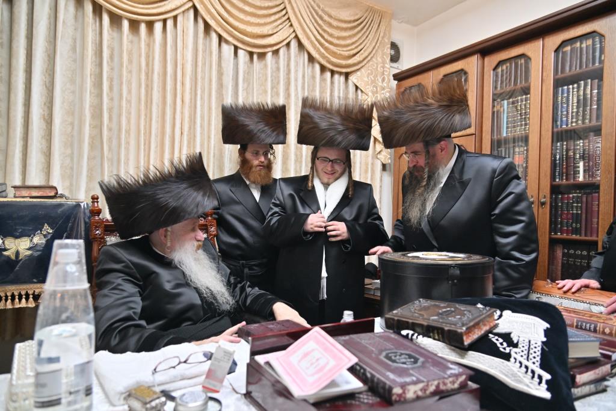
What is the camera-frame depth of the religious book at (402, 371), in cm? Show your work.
Edges: (334, 337), (446, 393)
Physical size across the view ≈ 23.5 cm
Size in pixels = √((446 − 334)² + (393 − 337)²) = 125 px
Focal length ≈ 410 px
Depth = focal length × physical size / size in pixels = 410 × 23.5 / 125 = 77.1 cm
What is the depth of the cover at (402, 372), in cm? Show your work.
Edges: (335, 337), (448, 392)
Physical size across the view ≈ 23.5 cm
Size in pixels = √((448 − 335)² + (392 − 337)²) = 126 px
Depth = focal length × physical size / size in pixels = 410 × 23.5 / 126 = 76.5 cm
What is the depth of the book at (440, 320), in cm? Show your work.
Edges: (384, 316), (495, 327)
Physical size across the view ≈ 30.9 cm
Size in pixels = √((495 − 384)² + (327 − 316)²) = 112 px
Depth = focal length × physical size / size in pixels = 410 × 30.9 / 112 = 113.1 cm
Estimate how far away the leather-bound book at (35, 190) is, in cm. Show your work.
Edges: (13, 191), (58, 191)
Physical size across the view ≈ 20.4 cm
Size in pixels = 58 − 13 = 45 px
Depth = focal length × physical size / size in pixels = 410 × 20.4 / 45 = 185.9 cm
